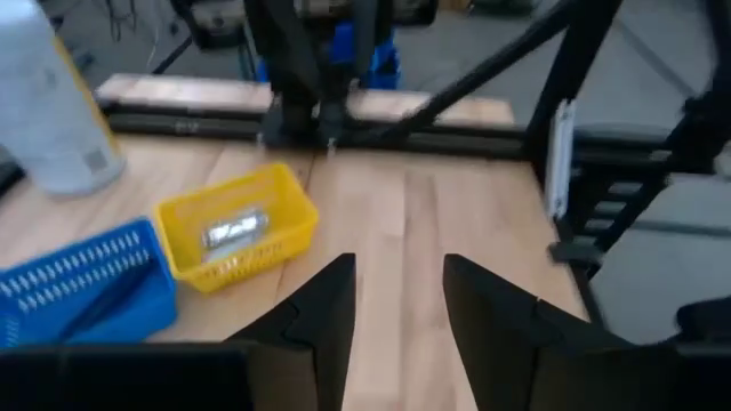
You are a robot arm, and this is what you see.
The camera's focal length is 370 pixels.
Question: Can you tell how far the spot at (215,323) is from the camera?
A. 110.0 centimetres B. 37.0 centimetres C. 53.2 centimetres D. 76.5 centimetres
Answer: B. 37.0 centimetres

Question: please estimate depth for the spot at (368,324)
A. 98.7 centimetres B. 37.6 centimetres C. 160.0 centimetres D. 60.9 centimetres
Answer: B. 37.6 centimetres

Question: How much distance lies between the spot at (505,328) and the spot at (487,388), point to point (cm)?
Answer: 1.9 centimetres

Question: How much distance separates the camera from the spot at (634,25)?
A. 485.6 centimetres B. 718.3 centimetres C. 221.9 centimetres D. 328.3 centimetres
Answer: D. 328.3 centimetres

Question: Who is nearer to the camera, the spot at (7,270) or the spot at (487,388)?
A. the spot at (7,270) B. the spot at (487,388)
Answer: B. the spot at (487,388)

Question: Distance, the spot at (368,324) to the spot at (229,369)?
A. 35.6 centimetres B. 13.9 centimetres C. 22.2 centimetres
Answer: A. 35.6 centimetres

Question: Range to the spot at (505,328)?
A. 13.3 centimetres B. 9.5 centimetres C. 6.8 centimetres
Answer: C. 6.8 centimetres

Question: Tell me how far into the scene the spot at (229,369) sits, measured from the camera.
A. 1.6 centimetres B. 0.8 centimetres C. 3.5 centimetres
Answer: C. 3.5 centimetres

